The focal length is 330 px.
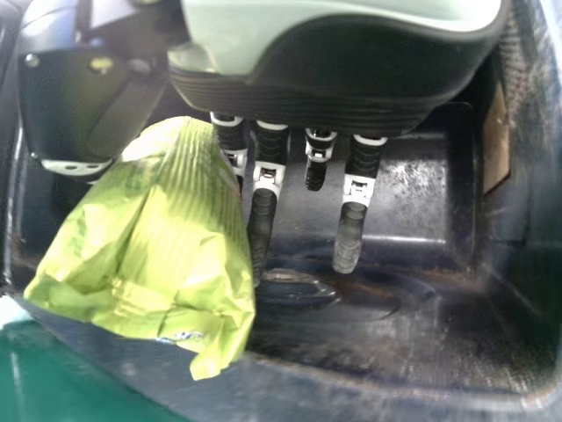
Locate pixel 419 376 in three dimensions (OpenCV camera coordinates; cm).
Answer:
(3.4, 5.1, 8.8)

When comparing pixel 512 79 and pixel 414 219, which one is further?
pixel 414 219

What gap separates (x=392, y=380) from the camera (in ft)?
0.285

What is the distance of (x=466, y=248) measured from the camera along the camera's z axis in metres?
0.325

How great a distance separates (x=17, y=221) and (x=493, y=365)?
11.34 inches

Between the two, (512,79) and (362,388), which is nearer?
(362,388)

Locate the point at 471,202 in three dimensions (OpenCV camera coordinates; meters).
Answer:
(0.177, -0.004, 0.324)

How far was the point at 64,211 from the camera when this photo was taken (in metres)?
0.224

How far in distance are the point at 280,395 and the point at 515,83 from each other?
0.163 m

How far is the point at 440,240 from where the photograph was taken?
13.88 inches

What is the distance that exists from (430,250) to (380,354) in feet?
0.899

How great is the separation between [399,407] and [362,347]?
1.39 inches

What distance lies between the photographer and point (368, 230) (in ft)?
1.274

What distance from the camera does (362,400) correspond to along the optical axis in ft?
0.279

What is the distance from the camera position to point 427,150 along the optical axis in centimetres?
36.5

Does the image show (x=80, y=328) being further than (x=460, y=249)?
No

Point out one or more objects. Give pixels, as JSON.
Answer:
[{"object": "dark oven floor", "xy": [412, 308]}, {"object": "packet", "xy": [167, 237]}]

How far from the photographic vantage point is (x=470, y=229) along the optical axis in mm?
325
